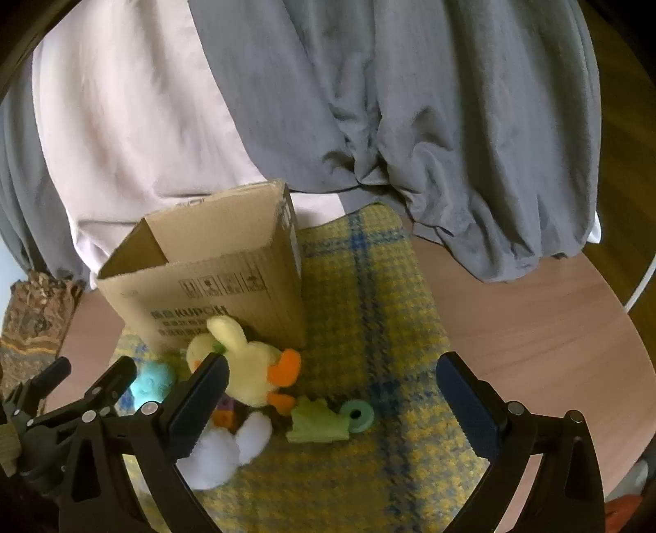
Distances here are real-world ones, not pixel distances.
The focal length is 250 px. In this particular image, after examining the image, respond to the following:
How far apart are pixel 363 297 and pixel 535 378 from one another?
0.257 m

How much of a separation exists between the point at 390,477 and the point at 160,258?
0.425m

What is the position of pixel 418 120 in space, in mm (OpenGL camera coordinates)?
(124, 229, -291)

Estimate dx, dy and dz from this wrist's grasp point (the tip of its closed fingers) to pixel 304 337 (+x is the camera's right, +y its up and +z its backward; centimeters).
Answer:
(-3.2, -2.7, -15.8)

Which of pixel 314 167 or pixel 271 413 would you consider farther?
pixel 314 167

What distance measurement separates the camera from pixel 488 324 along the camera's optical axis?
285 mm

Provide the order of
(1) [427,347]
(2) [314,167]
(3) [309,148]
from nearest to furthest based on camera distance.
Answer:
(1) [427,347]
(3) [309,148]
(2) [314,167]

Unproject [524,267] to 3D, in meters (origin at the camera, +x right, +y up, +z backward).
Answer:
(0.286, 0.021, -0.297)

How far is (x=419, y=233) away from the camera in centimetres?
42.5

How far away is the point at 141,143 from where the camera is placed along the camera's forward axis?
0.976 ft

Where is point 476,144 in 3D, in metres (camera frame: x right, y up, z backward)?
(0.244, 0.232, -0.329)

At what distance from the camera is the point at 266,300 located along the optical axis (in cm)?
22.2

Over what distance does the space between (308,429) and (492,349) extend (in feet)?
0.767

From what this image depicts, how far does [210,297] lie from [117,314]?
0.370 m

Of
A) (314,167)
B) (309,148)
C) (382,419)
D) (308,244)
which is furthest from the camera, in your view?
(308,244)

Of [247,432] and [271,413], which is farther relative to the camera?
[271,413]

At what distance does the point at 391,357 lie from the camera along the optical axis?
270 millimetres

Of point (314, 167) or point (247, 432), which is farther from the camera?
point (314, 167)

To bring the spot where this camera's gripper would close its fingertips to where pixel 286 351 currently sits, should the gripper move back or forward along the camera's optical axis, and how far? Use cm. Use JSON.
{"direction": "forward", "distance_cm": 8.7}

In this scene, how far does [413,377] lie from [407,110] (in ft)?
1.075

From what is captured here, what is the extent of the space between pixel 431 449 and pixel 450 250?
12.50 inches

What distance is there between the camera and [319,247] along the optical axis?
43.0 centimetres

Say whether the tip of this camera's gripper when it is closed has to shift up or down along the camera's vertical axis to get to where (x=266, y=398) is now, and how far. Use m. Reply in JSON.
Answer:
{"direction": "down", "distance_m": 0.076}

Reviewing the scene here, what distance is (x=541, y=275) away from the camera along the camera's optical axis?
326mm

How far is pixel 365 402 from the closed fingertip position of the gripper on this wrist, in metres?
0.128

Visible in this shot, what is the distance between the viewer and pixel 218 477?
15.7 cm

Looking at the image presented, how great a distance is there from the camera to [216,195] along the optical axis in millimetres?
296
